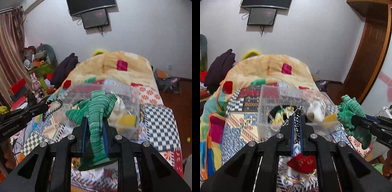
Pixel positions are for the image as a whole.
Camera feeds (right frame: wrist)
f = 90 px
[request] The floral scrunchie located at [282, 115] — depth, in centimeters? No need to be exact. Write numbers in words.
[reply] twenty-four centimetres
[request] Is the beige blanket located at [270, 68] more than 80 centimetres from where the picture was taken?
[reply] no
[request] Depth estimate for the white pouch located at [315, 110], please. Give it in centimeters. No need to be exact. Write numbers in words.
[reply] twenty-three centimetres
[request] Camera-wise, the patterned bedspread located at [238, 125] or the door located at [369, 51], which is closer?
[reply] the patterned bedspread
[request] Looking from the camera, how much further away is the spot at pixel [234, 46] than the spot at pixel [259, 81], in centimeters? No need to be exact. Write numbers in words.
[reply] fifty-two centimetres
